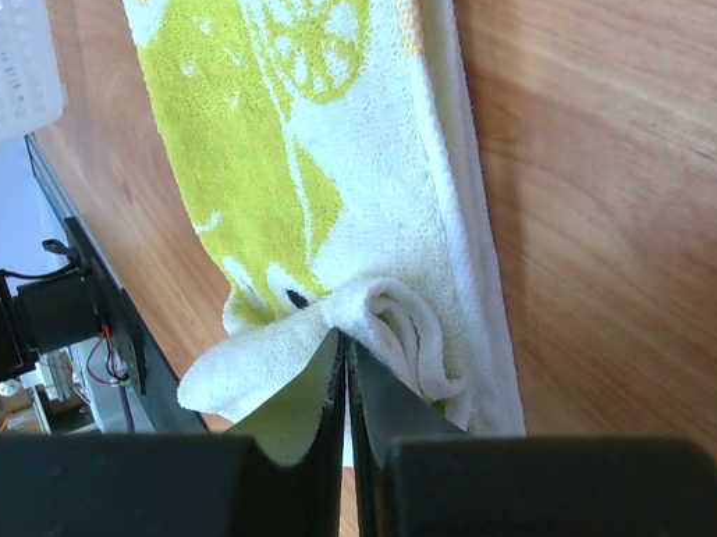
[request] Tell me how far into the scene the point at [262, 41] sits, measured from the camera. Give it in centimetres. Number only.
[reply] 13.0
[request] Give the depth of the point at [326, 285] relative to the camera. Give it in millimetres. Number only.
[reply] 141
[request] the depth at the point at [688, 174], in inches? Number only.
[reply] 3.0
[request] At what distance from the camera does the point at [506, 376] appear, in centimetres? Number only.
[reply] 11.1
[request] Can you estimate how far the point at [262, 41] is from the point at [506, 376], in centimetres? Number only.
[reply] 9.6
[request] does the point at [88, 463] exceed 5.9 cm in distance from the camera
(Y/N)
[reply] N
